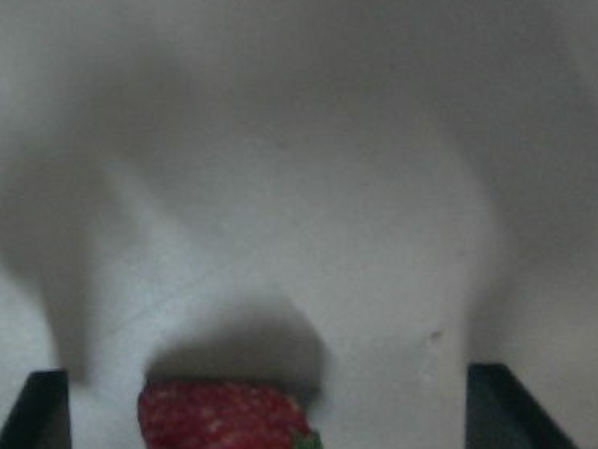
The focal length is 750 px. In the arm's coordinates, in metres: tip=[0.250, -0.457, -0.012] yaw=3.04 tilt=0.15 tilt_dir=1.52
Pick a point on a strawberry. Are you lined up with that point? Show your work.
Strawberry: pixel (231, 444)
Going straight down, the gripper lands at: (264, 393)
Offset right in the image ≈ -0.008 m
Offset up in the image ≈ 0.007 m, ignoring height (the point only appears below the landing spot because of the viewpoint)
Image right, in the arm's axes = (cos(yaw), sin(yaw)) = (cos(3.04), sin(3.04)) = (-0.995, 0.101)
Image up, in the arm's axes = (-sin(yaw), cos(yaw)) = (-0.101, -0.995)
Move = offset right × image right + offset up × image up = -0.008 × (-0.995, 0.101) + 0.007 × (-0.101, -0.995) = (0.007, -0.008) m
Target = tip + move = (0.250, -0.457) + (0.007, -0.008) = (0.257, -0.465) m
Length of the move = √(0.007² + (-0.008)²) = 0.011 m
Lined up (within 0.02 m)? 0.011 < 0.02, so yes
